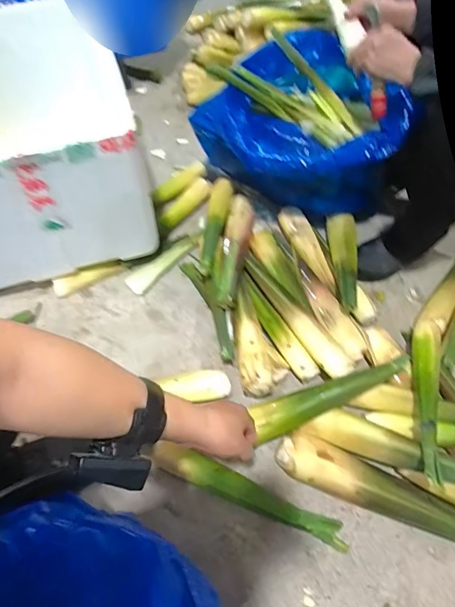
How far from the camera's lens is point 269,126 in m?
0.77

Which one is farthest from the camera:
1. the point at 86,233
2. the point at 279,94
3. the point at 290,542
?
the point at 279,94

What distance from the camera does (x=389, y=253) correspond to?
888 mm

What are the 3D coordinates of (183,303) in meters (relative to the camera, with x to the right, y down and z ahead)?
(-0.091, 0.001, 0.807)

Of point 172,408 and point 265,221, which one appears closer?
point 172,408

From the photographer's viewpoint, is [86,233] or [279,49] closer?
[86,233]

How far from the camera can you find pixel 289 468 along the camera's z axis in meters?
0.62

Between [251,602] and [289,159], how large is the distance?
0.71 meters

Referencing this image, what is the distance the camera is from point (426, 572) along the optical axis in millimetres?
595

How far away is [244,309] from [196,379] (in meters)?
0.16

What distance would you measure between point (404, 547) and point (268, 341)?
0.39 meters

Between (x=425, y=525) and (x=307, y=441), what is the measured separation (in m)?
0.22

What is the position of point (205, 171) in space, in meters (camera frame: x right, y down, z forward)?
(-0.053, -0.322, 0.952)

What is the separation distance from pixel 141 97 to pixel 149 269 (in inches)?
23.28

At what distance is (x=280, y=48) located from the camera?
78.6 cm

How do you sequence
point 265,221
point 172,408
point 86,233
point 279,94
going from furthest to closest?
point 265,221, point 279,94, point 86,233, point 172,408

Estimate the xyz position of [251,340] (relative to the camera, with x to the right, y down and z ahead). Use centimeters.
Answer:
(4.3, 6.7, 69.5)

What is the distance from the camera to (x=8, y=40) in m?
0.76

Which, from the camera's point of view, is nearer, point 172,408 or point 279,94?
point 172,408

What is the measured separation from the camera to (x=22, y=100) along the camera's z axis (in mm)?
893

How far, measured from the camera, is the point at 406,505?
60.1cm

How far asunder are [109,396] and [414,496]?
544 mm

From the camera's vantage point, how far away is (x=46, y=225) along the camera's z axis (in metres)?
0.66
